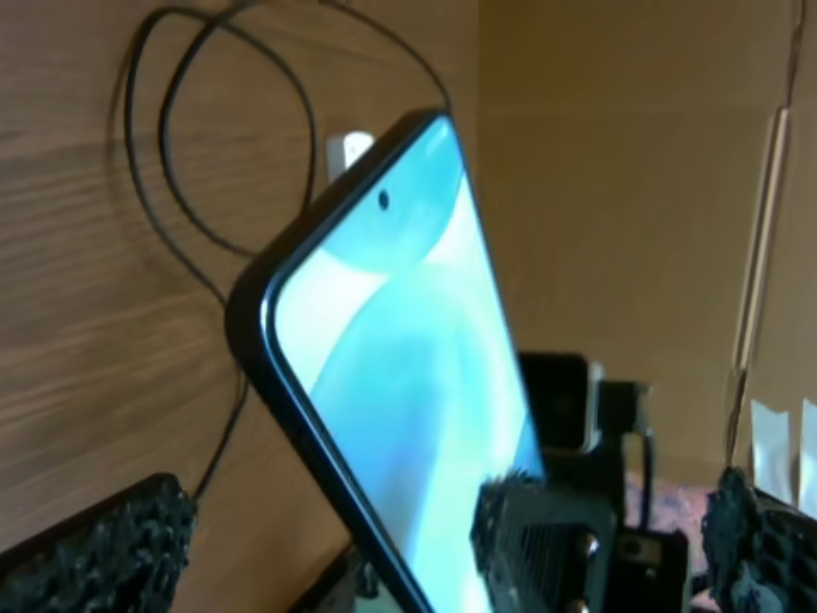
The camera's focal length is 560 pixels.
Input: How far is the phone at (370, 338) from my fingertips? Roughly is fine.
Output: 3 cm.
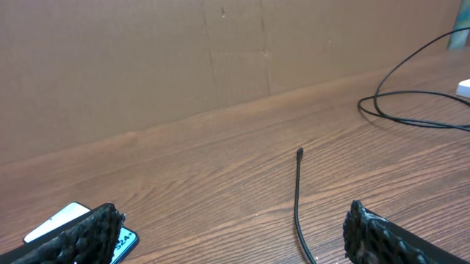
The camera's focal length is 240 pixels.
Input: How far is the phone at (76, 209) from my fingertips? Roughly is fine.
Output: 36 cm.
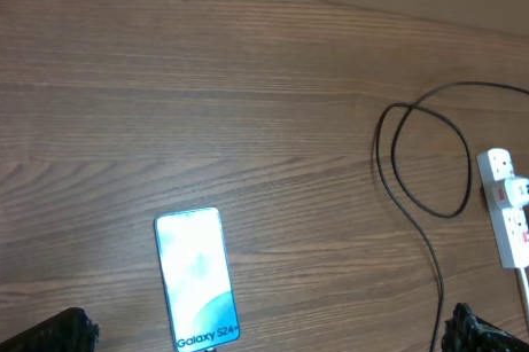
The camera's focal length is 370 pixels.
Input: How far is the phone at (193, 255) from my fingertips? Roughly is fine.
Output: 35 cm.
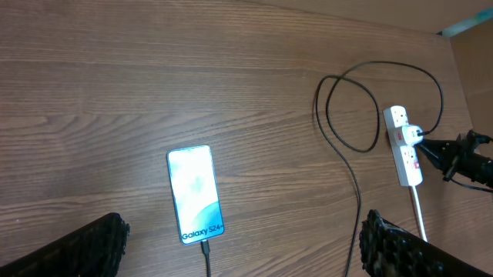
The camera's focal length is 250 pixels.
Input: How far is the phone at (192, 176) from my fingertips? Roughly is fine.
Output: 35 cm.
